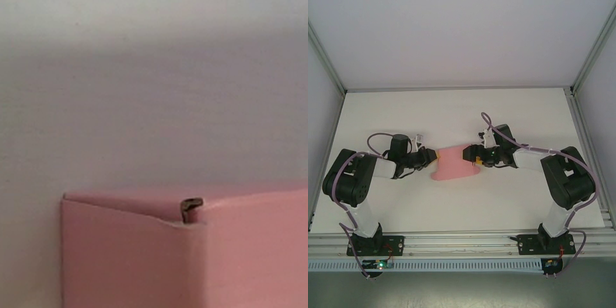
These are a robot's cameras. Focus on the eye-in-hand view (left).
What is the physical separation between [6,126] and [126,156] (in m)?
0.039

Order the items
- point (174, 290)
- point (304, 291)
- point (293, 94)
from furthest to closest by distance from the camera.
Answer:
point (293, 94)
point (304, 291)
point (174, 290)

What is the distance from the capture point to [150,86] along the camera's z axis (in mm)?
150

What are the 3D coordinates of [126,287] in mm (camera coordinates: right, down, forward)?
(-5, 25, 104)

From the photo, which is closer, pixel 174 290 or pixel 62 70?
pixel 174 290

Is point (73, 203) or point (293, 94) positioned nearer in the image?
point (73, 203)

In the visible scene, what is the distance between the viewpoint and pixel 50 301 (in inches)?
4.68

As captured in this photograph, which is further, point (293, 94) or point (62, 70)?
point (293, 94)

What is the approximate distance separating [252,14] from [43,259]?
130mm

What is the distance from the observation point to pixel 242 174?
198 millimetres

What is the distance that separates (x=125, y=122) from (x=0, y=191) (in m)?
0.043

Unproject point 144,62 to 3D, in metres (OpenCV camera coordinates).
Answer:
(-0.002, -0.024, 0.147)

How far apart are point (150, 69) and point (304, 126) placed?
125 mm

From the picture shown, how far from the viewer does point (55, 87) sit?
0.120 m

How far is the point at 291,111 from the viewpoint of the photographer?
23.8 centimetres

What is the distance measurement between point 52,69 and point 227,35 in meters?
0.086

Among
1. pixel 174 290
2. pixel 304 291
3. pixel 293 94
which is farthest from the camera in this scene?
pixel 293 94

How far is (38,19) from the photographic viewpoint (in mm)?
116

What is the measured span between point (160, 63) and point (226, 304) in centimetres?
7.7

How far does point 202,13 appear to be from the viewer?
0.568ft

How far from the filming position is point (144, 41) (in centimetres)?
14.7

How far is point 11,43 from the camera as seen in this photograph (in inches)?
4.33

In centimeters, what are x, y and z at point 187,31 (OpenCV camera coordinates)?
(1.0, -3.6, 16.5)
